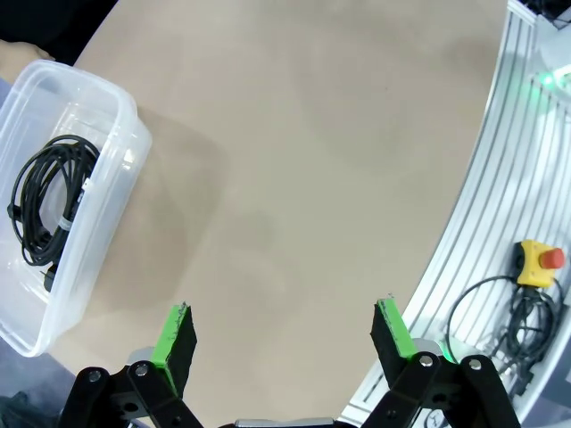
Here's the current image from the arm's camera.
camera depth of the red button at column 556, row 258	40.8 cm
the spot at pixel column 287, row 96 distance to camera	38.8 cm
depth reading for the spot at pixel column 253, row 247	38.1 cm
shallower of the spot at pixel column 429, row 387 and the spot at pixel column 257, row 311	The spot at pixel column 429, row 387
